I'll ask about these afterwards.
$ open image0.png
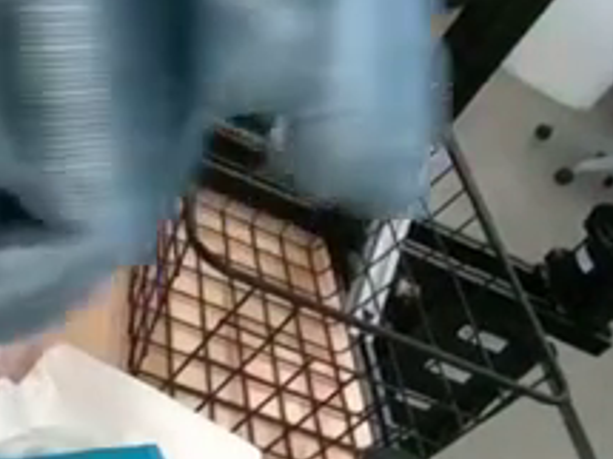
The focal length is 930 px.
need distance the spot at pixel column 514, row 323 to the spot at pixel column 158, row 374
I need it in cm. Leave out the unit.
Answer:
39.8
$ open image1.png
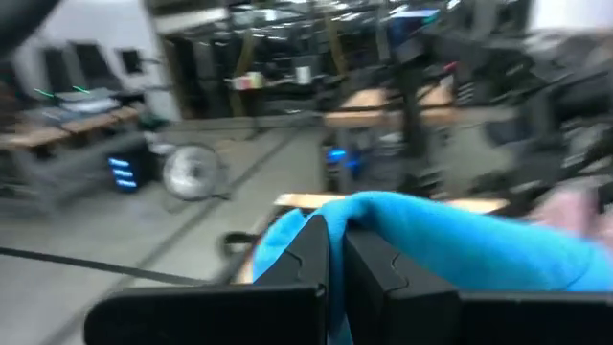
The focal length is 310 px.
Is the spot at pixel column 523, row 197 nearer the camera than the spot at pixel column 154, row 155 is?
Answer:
Yes
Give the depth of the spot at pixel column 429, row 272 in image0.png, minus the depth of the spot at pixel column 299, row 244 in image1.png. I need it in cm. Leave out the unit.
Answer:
72.7
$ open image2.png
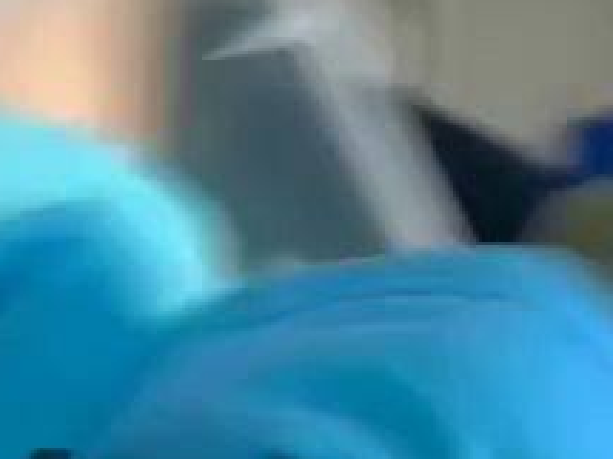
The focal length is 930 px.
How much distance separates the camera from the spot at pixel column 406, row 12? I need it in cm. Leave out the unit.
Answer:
247.7
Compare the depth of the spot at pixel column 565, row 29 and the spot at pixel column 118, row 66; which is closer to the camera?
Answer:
spot at pixel column 118, row 66
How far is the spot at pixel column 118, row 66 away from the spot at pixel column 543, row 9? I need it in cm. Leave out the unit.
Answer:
292.9
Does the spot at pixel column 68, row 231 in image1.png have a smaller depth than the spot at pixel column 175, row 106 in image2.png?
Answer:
No
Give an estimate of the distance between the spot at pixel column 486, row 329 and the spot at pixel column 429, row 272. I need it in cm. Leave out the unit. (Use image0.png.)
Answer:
7.7
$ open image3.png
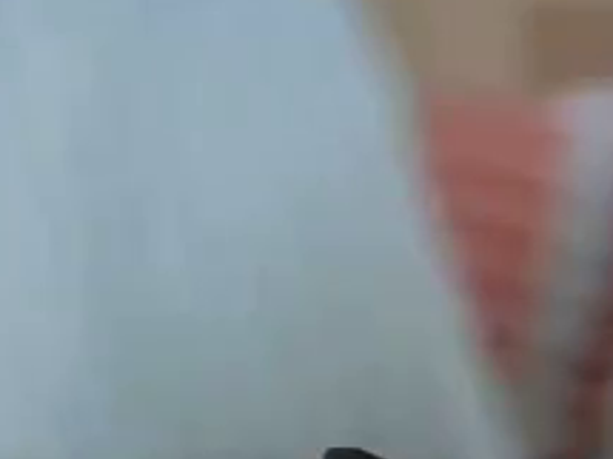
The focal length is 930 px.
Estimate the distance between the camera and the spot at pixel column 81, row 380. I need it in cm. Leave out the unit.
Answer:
12.7
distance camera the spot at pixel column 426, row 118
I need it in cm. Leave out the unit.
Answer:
14.8
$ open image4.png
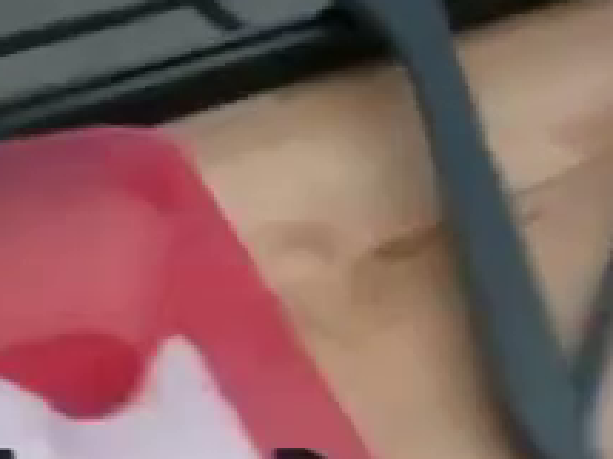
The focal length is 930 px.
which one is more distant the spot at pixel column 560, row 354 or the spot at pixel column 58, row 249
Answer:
spot at pixel column 560, row 354
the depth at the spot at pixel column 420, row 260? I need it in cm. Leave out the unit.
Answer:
34.1
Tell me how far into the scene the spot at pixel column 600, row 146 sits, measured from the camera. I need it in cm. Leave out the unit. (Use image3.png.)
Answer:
14.5
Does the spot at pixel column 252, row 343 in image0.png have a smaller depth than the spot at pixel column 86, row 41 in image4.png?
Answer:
Yes
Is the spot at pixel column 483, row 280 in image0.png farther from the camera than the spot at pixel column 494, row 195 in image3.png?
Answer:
Yes
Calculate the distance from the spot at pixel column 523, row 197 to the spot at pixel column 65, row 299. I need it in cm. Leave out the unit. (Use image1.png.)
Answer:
261.8
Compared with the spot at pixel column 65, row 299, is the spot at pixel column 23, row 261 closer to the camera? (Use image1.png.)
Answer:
No
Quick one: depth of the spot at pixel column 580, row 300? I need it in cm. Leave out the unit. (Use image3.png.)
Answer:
13.8
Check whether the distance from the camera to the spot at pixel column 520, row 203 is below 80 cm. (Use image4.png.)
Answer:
Yes
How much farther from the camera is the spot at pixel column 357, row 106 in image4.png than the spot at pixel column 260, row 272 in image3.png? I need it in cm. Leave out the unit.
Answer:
27.7
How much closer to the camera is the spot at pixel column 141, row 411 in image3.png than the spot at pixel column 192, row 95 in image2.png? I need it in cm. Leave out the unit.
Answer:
28.6
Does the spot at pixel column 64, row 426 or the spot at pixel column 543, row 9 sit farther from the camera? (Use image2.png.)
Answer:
spot at pixel column 543, row 9
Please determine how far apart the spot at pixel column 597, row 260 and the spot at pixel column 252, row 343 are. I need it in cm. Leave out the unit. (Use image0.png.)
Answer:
36.4
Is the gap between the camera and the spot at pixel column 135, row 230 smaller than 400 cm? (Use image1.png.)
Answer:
Yes
